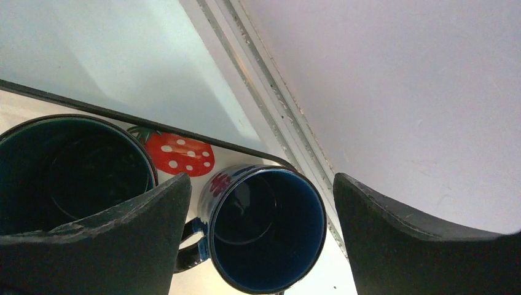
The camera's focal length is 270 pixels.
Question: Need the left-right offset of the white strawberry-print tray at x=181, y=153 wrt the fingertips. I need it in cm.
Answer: About 7.4 cm left.

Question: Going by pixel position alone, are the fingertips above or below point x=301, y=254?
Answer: The fingertips appear above point x=301, y=254 in the camera image.

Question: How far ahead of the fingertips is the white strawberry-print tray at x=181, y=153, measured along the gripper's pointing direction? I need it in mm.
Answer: Approximately 68 mm.

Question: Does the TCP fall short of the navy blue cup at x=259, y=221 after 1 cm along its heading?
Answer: Yes.

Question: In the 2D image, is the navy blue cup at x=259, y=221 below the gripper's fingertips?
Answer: Yes.

